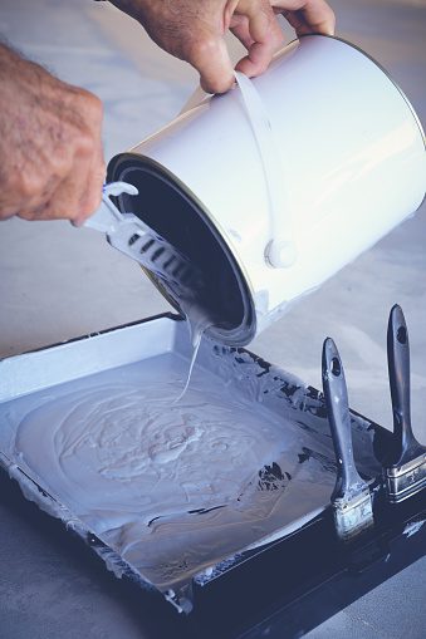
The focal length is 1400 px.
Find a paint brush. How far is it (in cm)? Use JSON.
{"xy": [342, 441], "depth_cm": 103.2}
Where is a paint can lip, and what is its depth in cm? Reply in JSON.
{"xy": [215, 230], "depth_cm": 96.0}
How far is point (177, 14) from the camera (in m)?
1.057
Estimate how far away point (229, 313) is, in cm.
107.1
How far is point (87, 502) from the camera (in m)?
1.125
